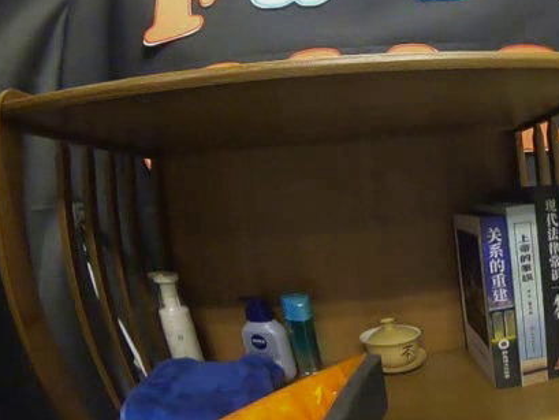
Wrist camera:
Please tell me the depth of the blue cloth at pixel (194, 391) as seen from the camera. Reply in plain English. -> Around 0.449m.
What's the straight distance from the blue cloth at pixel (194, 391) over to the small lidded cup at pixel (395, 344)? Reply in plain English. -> About 0.255m apart.
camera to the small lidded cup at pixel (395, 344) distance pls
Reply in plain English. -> 0.521m, roughly.
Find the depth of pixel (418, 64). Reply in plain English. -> Maybe 0.275m.
